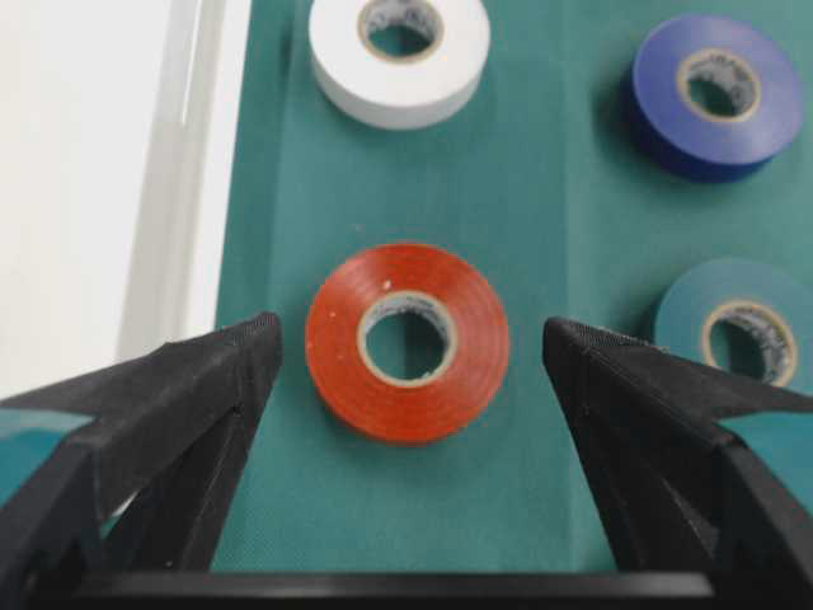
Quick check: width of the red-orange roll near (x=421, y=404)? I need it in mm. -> ~75 mm
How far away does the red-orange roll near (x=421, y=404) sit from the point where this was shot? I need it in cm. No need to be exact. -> ~29 cm
